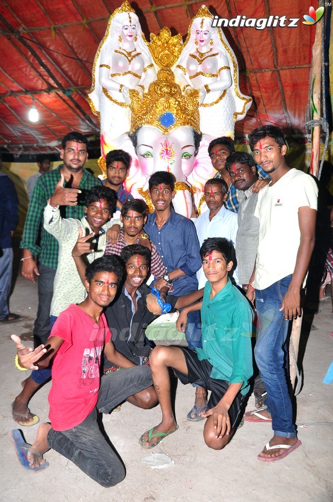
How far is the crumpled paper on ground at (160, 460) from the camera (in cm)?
230.3
